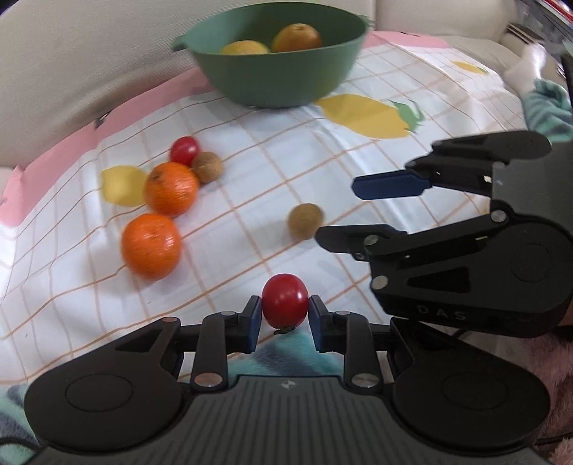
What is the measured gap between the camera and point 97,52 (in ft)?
0.759

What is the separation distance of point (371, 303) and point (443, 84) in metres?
0.311

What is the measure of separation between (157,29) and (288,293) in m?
0.392

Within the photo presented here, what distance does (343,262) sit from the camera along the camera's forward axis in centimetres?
19.4

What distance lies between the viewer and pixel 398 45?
319mm

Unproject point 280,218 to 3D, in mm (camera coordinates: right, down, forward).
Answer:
(-5, -16, 205)

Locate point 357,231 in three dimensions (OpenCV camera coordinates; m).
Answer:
(0.037, -0.004, 0.138)

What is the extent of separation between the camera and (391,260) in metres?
0.113

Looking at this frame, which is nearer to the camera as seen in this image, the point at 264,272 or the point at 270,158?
the point at 264,272

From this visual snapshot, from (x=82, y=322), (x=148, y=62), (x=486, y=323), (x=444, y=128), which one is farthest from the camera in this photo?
(x=148, y=62)

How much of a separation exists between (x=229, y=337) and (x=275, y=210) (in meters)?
0.126

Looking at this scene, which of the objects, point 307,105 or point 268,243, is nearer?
point 268,243

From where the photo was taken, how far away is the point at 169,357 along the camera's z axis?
73 mm

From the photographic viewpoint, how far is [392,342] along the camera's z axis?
8.9 centimetres

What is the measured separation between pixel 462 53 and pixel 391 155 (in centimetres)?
43.7

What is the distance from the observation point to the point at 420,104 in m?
0.261

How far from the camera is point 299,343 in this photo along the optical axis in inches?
6.44

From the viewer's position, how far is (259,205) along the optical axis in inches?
8.22

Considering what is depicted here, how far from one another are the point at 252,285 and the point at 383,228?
3.95 inches

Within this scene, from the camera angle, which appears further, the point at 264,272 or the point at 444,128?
the point at 444,128

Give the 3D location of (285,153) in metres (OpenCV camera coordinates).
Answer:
(-0.002, -0.074, 0.226)

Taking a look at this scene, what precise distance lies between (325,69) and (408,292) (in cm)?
20.0

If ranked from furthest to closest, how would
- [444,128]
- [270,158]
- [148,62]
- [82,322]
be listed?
[148,62], [444,128], [270,158], [82,322]
